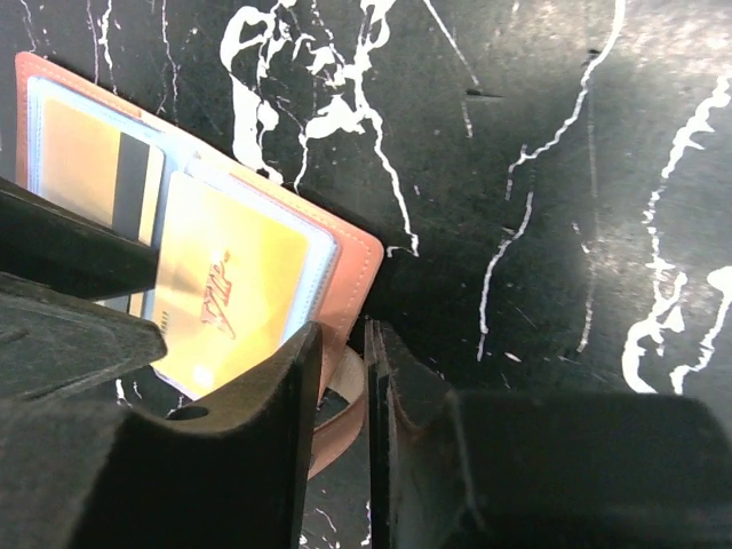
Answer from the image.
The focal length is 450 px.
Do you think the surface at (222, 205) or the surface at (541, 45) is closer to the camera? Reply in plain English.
Looks like the surface at (541, 45).
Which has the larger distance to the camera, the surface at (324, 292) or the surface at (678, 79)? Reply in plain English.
The surface at (324, 292) is deeper.
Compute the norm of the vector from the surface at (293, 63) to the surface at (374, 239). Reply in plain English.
Estimated: 5.8 centimeters.
